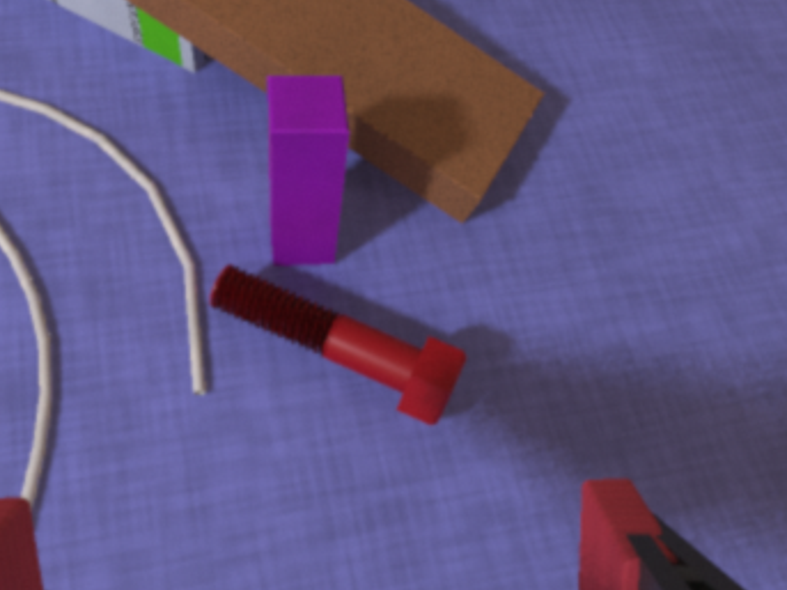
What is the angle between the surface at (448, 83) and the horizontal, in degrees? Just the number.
11
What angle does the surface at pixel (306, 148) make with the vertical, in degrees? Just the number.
0
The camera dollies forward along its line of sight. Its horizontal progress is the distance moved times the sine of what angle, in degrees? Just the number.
30
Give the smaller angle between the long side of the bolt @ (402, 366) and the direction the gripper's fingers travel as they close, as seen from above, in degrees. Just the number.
25
